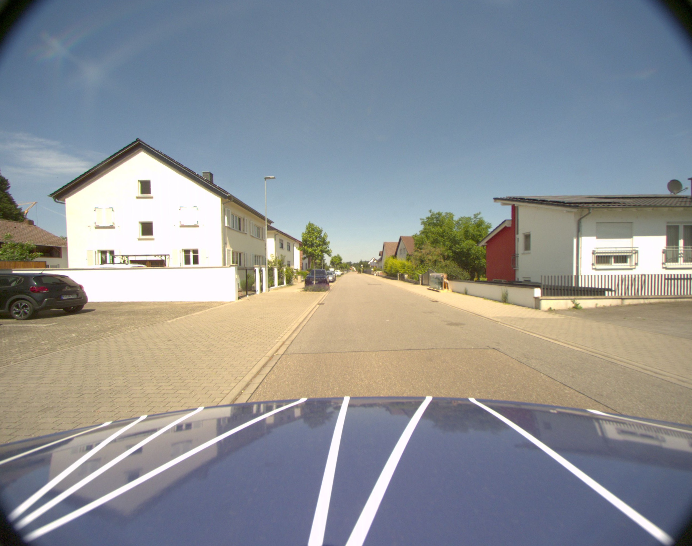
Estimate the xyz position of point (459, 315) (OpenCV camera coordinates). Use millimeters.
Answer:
(4006, 1434, 8712)

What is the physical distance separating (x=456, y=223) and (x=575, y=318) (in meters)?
29.3

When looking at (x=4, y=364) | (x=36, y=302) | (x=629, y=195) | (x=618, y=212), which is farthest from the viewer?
(x=629, y=195)

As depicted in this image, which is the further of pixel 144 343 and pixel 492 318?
pixel 492 318

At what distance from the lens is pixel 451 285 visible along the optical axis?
16.2 metres

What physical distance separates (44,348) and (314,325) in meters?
6.05

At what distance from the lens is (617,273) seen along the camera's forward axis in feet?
38.5

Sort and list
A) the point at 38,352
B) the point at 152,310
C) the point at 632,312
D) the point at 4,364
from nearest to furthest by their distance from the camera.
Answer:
the point at 4,364
the point at 38,352
the point at 632,312
the point at 152,310

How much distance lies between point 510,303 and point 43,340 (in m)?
15.2

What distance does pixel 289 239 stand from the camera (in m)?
36.3

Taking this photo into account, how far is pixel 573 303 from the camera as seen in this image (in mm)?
8909

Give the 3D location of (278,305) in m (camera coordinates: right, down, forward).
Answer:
(-3.31, 1.45, 11.65)

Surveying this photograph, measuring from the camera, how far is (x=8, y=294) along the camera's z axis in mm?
7473

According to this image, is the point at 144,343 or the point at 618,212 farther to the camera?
the point at 618,212

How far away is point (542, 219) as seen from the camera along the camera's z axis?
13.6 metres

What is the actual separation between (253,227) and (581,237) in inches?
882

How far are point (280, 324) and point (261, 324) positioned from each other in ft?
1.96

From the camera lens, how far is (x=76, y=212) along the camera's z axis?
16472 mm

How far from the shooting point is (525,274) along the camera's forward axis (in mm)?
14853

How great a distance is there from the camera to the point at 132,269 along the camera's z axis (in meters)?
13.6

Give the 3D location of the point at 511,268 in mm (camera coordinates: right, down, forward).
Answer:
(11347, -521, 16850)

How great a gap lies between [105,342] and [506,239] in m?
21.1

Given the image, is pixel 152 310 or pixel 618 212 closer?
pixel 152 310
